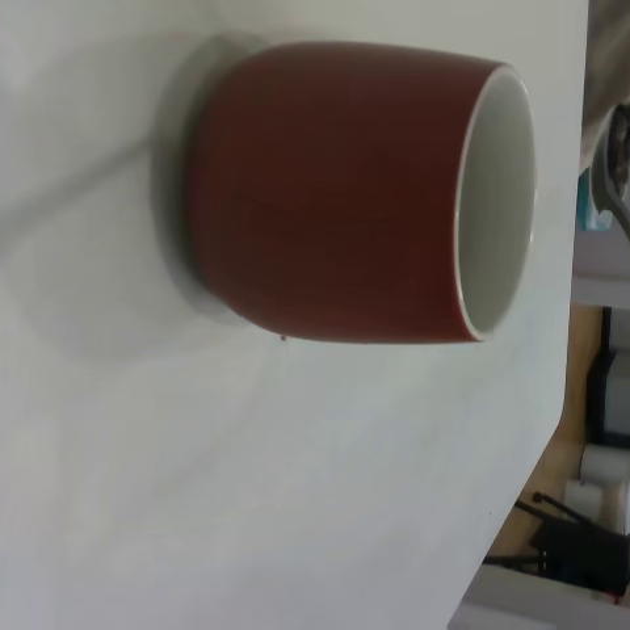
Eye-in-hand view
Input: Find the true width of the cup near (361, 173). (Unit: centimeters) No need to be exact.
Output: roughly 11 centimeters
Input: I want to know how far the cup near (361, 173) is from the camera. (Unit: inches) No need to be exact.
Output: roughly 8 inches
